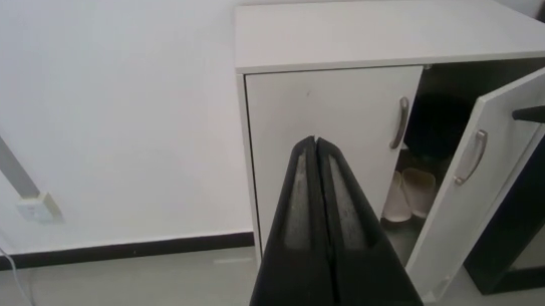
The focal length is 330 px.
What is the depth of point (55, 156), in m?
0.883
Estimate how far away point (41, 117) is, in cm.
81.1
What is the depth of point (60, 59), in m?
0.728
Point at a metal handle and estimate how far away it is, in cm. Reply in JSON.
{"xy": [481, 136], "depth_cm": 49.5}
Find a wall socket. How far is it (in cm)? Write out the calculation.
Pixel: (39, 210)
Endpoints: (22, 216), (56, 205)
Size in the image = √((56 − 22)² + (216 − 205)²) = 36 px
Real size ≈ 10.6 cm
Depth = focal length × real size / size in the image = 330 × 10.6 / 36 = 97.2 cm
